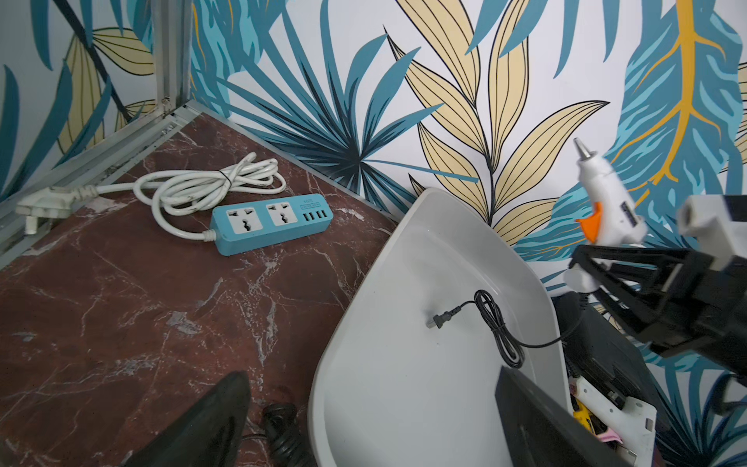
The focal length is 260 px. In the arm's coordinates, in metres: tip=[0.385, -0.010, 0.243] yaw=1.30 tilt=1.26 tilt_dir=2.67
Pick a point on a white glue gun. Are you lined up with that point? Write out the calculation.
White glue gun: pixel (613, 227)
Spot straight below the gripper: (239, 443)
Offset right in the image ≈ 0.261 m
Offset up in the image ≈ 0.159 m
Image right, in the arm's axes = (cos(yaw), sin(yaw)) = (cos(1.30), sin(1.30)) = (0.267, 0.964)
Image up, in the arm's axes = (-sin(yaw), cos(yaw)) = (-0.964, 0.267)
Move = offset right × image right + offset up × image up = 0.261 × (0.267, 0.964) + 0.159 × (-0.964, 0.267) = (-0.084, 0.294) m
Goal = tip + move = (0.385, -0.010) + (-0.084, 0.294) = (0.301, 0.284) m
Length of the move = √((-0.084)² + 0.294²) = 0.306 m
Lined up (within 0.02 m)? 0.306 ≥ 0.02, so no
